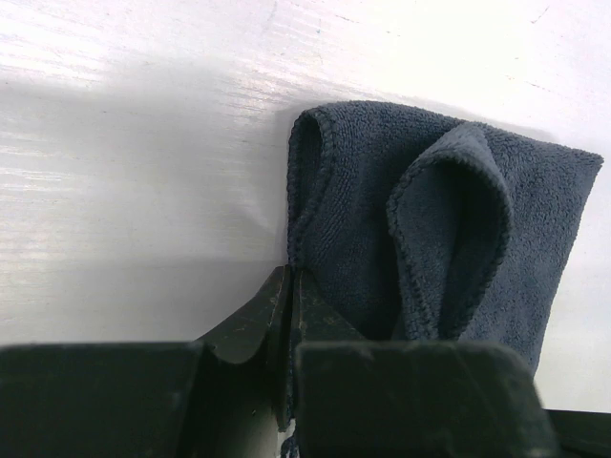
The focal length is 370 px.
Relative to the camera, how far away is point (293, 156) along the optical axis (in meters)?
0.132

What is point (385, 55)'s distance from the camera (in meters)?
0.140

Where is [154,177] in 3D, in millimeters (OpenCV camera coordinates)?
(-50, -18, 120)

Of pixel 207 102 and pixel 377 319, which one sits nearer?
pixel 207 102

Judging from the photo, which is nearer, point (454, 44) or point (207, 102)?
point (207, 102)

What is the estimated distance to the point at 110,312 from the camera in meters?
0.126

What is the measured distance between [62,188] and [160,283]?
4.3cm

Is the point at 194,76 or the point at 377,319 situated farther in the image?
the point at 377,319

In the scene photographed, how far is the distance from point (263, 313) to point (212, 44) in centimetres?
8.4

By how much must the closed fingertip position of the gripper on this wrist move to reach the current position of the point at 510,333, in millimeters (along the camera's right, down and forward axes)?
(109, 34, 40)

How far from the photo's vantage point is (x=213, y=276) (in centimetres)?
13.8

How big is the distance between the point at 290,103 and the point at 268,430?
0.337ft

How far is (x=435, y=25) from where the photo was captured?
0.145 meters

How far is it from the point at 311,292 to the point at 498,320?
11.8 centimetres

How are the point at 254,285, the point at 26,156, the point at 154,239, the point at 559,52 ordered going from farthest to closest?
the point at 559,52
the point at 254,285
the point at 154,239
the point at 26,156

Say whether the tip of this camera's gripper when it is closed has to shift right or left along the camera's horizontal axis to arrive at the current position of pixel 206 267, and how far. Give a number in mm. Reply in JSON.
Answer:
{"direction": "left", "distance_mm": 31}

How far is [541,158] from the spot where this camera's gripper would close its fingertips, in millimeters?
120

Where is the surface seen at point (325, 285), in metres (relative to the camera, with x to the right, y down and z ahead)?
(0.006, 0.020, 0.144)

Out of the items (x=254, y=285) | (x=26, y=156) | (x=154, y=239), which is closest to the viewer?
(x=26, y=156)

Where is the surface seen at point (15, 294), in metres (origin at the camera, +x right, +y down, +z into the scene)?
(-0.090, 0.018, 0.113)

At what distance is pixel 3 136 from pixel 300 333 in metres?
0.097

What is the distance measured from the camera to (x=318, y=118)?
0.123 metres

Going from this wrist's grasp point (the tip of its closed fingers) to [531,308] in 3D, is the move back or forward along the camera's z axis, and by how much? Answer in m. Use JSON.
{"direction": "forward", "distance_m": 0.041}

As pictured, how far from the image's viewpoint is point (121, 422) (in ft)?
0.097

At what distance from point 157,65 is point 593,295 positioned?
0.973 feet

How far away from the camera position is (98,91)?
4.21 inches

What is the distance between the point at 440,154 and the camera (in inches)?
5.01
